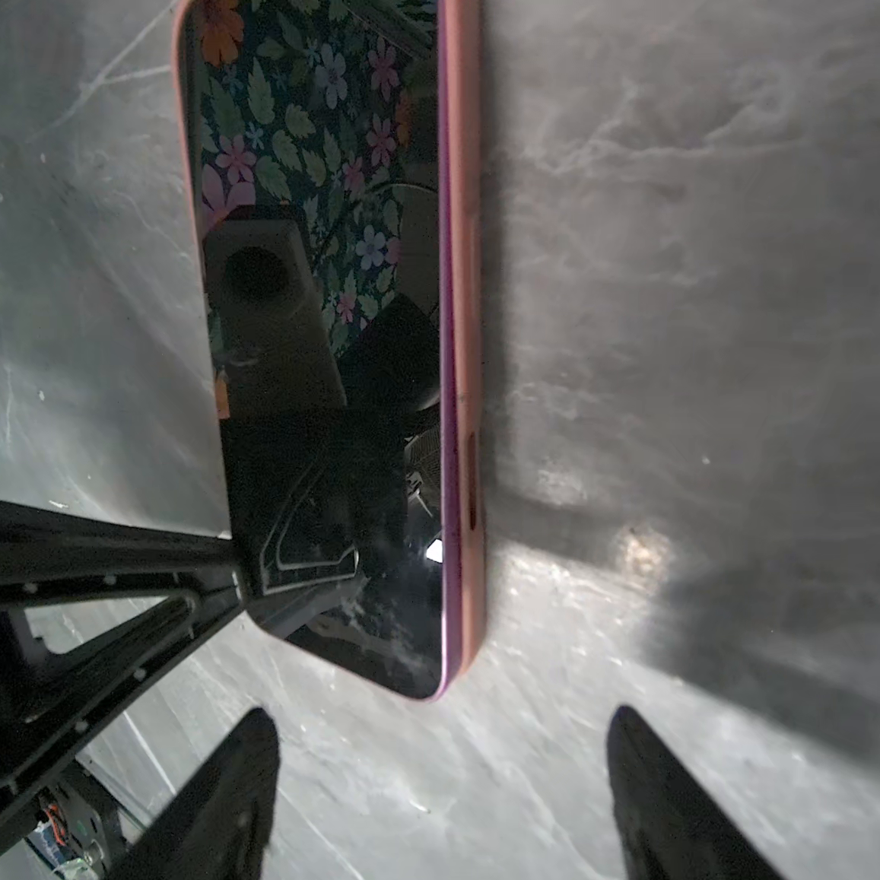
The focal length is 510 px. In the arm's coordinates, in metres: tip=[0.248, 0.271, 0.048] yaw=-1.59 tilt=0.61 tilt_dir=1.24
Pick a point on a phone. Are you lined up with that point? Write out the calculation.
Phone: at (328, 93)
Spot straight below the gripper: (512, 625)
Gap right in the picture: about -0.037 m
Gap up in the picture: about 0.108 m
Picture right, in the arm's axes = (cos(yaw), sin(yaw)) = (cos(-1.59), sin(-1.59)) = (-0.019, -1.000)
Picture up, in the arm's axes = (-sin(yaw), cos(yaw)) = (1.000, -0.019)
Move = gap right * picture right + gap up * picture up = -0.037 * (-0.019, -1.000) + 0.108 * (1.000, -0.019) = (0.109, 0.035) m
Target = tip + move = (0.248, 0.271) + (0.109, 0.035) = (0.357, 0.306) m
Length of the move = sqrt(0.109^2 + 0.035^2) = 0.114 m
Lined up (within 0.02 m)? 0.114 >= 0.02, so no
